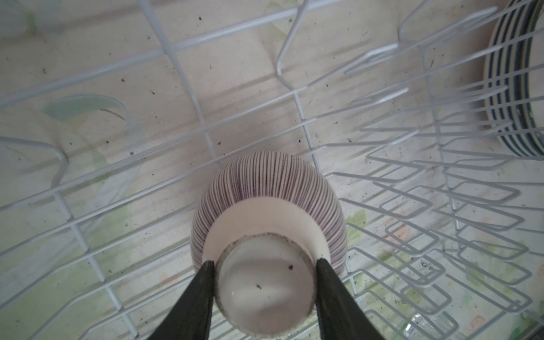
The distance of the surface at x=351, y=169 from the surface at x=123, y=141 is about 220 mm.
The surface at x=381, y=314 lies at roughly 242 mm from the camera.
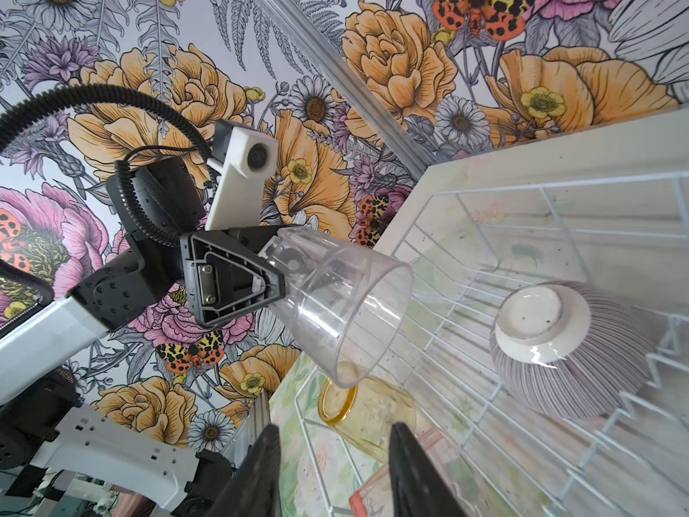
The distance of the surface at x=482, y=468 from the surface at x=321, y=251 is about 258 mm.
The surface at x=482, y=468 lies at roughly 272 mm from the camera.
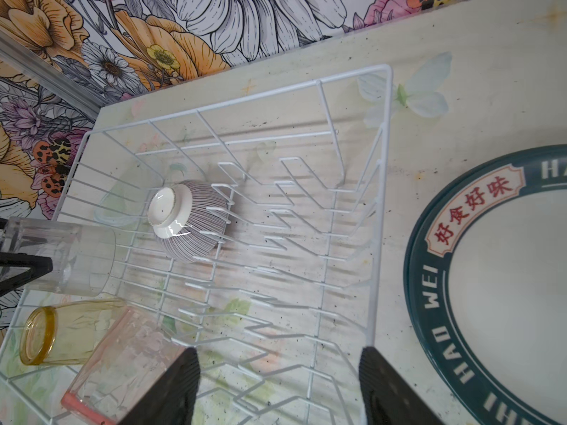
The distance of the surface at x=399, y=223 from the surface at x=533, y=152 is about 108 mm.
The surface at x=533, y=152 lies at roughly 186 mm from the camera.
